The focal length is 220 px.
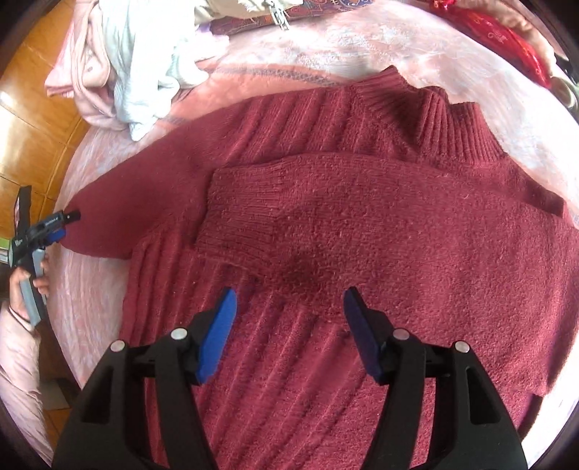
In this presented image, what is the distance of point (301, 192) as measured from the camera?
15.8cm

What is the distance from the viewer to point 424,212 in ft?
0.439

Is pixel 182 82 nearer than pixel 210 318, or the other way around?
pixel 210 318

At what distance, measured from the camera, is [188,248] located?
0.172m

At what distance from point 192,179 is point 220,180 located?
0.038 meters

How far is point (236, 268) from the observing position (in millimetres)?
158

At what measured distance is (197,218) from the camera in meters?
0.180

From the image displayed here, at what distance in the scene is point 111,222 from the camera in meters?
0.223

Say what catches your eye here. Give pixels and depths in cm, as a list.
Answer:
- dark red knit sweater (362,217): 14.4 cm

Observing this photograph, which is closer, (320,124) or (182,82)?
(320,124)

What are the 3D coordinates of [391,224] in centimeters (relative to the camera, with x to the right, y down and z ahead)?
(6.7, -0.9, 13.8)

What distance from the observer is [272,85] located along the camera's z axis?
20.8 centimetres

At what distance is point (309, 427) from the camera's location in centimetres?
12.1

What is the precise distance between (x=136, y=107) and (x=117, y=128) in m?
0.144

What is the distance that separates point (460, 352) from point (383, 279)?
3.05 inches

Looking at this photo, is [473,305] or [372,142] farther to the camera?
[372,142]

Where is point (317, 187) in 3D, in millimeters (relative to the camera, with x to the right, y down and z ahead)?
(19, -36, 156)

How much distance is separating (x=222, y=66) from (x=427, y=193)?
1.066ft
